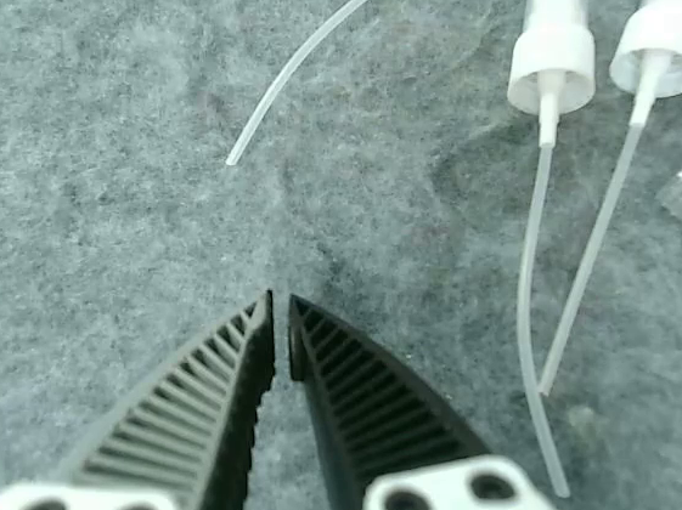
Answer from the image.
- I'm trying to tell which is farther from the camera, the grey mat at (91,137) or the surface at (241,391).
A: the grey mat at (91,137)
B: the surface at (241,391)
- A: the grey mat at (91,137)
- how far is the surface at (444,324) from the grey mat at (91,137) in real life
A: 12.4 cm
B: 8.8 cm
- A: 12.4 cm
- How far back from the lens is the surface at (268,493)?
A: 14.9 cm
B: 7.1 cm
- A: 14.9 cm
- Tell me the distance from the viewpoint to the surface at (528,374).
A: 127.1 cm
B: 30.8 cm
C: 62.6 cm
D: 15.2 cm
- D: 15.2 cm
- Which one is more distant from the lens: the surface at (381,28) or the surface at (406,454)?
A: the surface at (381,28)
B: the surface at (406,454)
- A: the surface at (381,28)
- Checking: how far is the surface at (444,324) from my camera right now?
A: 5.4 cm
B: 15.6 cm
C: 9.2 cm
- B: 15.6 cm
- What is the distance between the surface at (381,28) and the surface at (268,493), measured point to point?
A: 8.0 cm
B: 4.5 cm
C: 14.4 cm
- C: 14.4 cm
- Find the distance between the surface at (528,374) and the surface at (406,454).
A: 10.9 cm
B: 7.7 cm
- B: 7.7 cm
